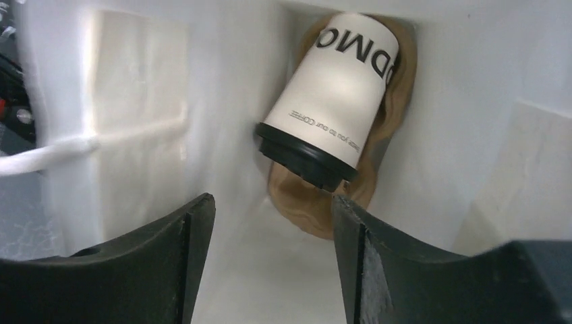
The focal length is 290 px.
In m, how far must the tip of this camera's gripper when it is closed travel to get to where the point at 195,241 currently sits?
0.042

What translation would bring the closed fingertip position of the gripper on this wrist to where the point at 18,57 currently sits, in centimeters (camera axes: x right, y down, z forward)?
(-34.9, -16.1, 23.7)

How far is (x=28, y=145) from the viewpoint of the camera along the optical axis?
417mm

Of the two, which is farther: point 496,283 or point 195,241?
point 195,241

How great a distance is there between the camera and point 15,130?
1.357 feet

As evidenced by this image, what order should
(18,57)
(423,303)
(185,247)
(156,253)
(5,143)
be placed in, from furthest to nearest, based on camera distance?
(5,143), (18,57), (185,247), (156,253), (423,303)

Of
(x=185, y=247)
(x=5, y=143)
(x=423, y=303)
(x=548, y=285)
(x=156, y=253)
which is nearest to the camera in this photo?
(x=548, y=285)

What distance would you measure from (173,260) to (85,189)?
0.037 m

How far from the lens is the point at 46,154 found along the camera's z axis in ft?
0.294

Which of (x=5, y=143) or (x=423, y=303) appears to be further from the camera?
(x=5, y=143)

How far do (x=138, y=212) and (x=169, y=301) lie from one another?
0.120ft

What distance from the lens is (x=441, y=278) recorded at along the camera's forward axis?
0.167 ft

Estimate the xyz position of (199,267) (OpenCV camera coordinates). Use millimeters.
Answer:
(-39, 46, 131)

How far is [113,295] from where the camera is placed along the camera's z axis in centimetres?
6.4

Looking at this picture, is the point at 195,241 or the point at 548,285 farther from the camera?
the point at 195,241

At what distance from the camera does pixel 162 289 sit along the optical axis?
9.0 centimetres

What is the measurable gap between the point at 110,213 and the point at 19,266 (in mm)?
62

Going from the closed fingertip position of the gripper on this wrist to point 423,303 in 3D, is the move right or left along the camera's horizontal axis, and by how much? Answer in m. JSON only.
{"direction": "right", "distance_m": 0.036}

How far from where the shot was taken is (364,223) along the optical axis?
0.332 ft

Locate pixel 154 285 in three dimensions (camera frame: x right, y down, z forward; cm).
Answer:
(-3.9, 3.5, 8.5)

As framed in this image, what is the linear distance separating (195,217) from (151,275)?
0.042 metres

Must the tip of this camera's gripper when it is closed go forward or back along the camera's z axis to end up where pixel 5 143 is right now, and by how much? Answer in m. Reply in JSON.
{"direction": "forward", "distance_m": 0.271}

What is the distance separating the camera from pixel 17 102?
402mm

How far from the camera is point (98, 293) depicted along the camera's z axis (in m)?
0.059

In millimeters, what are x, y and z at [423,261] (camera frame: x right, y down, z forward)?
(29, 20, 62)
